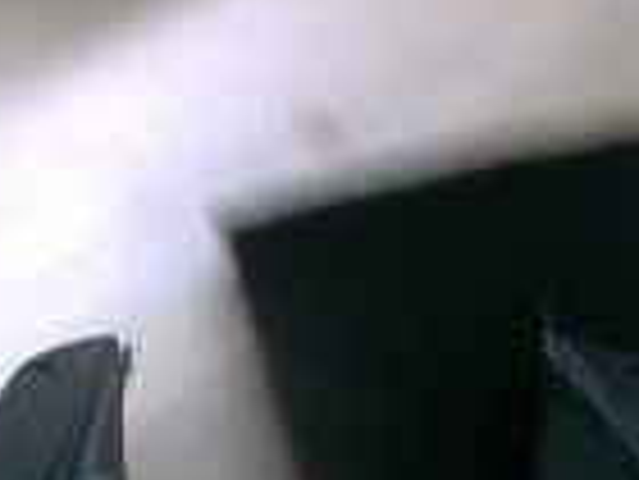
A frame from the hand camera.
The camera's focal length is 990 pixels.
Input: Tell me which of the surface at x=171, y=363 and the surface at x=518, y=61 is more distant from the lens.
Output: the surface at x=518, y=61
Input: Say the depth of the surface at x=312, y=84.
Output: 15 cm
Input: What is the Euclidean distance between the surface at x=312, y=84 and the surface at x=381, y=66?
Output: 1 cm
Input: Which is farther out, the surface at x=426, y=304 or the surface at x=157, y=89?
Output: the surface at x=157, y=89
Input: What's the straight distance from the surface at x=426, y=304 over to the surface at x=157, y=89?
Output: 6 cm
